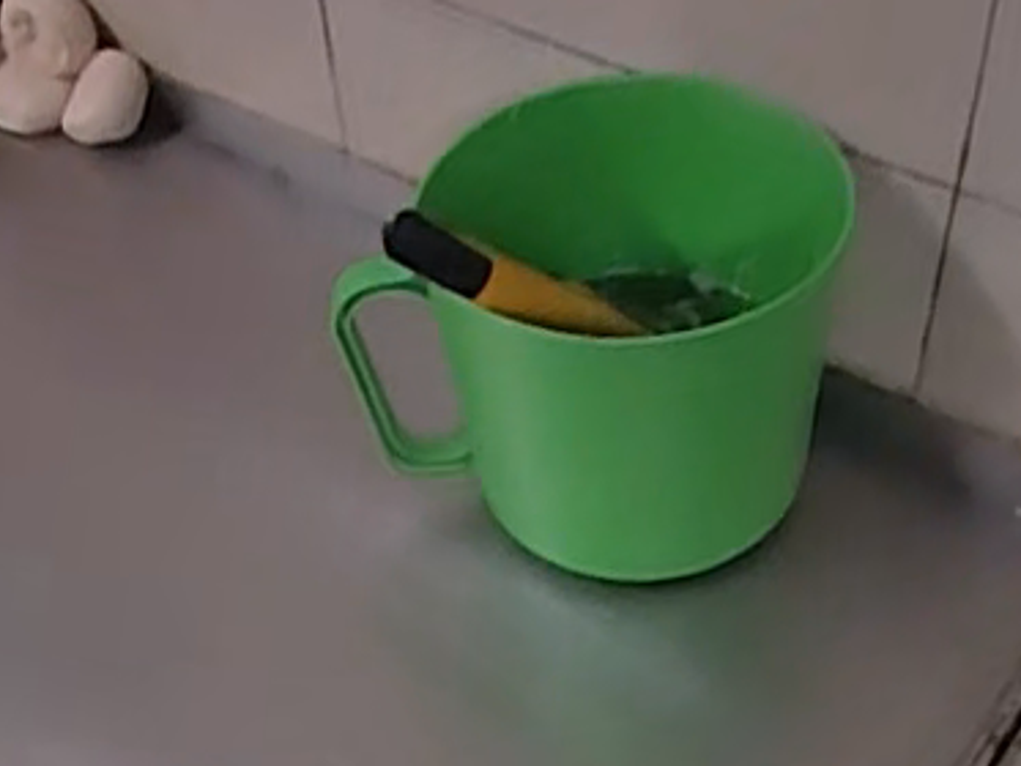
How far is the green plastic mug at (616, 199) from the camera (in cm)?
54.9
